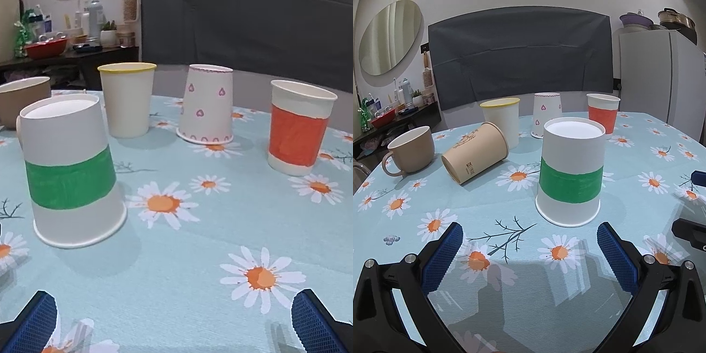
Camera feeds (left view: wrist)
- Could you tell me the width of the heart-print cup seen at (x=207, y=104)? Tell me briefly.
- The heart-print cup seen at (x=207, y=104): about 0.061m.
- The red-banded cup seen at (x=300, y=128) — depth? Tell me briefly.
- Looks like 0.257m.
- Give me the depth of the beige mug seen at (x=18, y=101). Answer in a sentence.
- I'd estimate 0.370m.
